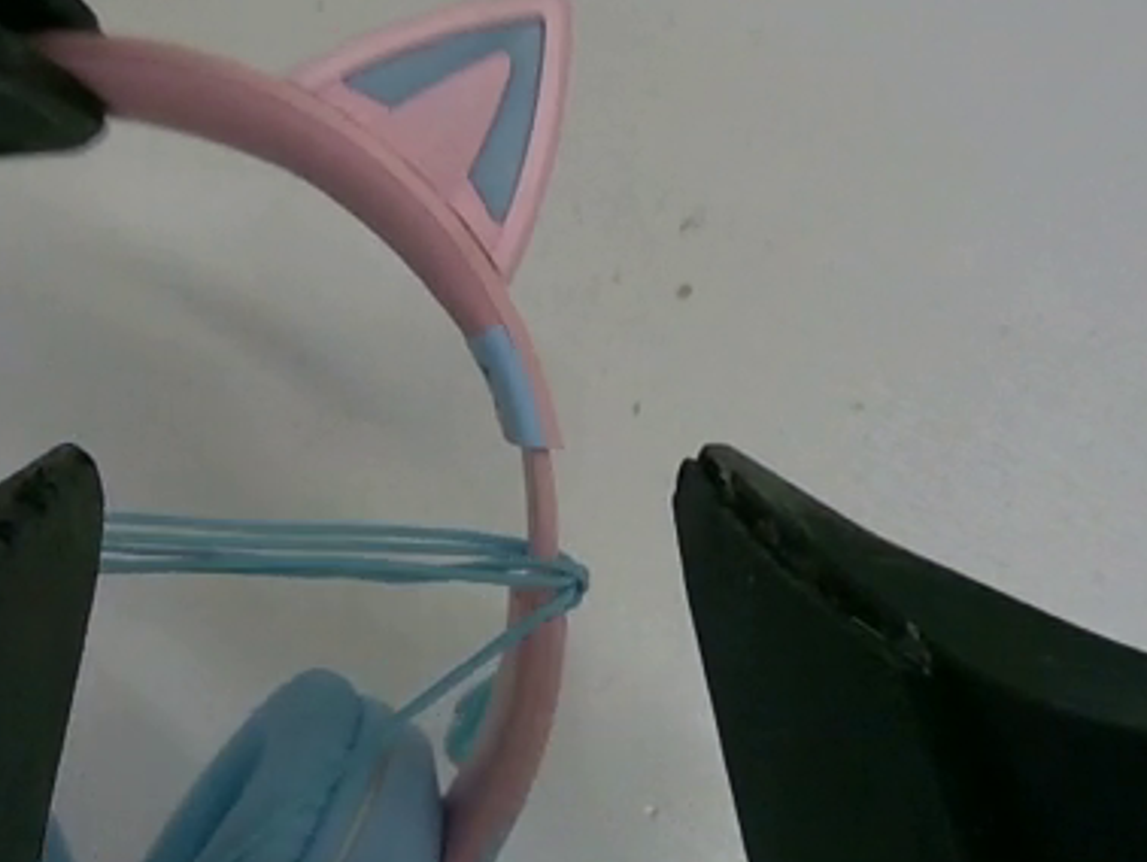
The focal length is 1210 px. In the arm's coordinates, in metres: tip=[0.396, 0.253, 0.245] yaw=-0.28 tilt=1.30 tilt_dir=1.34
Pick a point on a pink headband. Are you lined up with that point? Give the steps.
Pink headband: at (426, 125)
Spot straight below the gripper: (541, 710)
Gap right in the picture ≈ 0.002 m
Gap up in the picture ≈ 0.071 m
Picture right, in the arm's axes = (cos(yaw), sin(yaw)) = (cos(-0.28), sin(-0.28)) = (0.961, -0.276)
Picture up, in the arm's axes = (-sin(yaw), cos(yaw)) = (0.276, 0.961)
Move = gap right × picture right + gap up × picture up = 0.002 × (0.961, -0.276) + 0.071 × (0.276, 0.961) = (0.022, 0.068) m
Target = tip + move = (0.396, 0.253) + (0.022, 0.068) = (0.418, 0.321) m
Length of the move = √(0.022² + 0.068²) = 0.071 m
Lined up (within 0.02 m)? 0.071 ≥ 0.02, so no
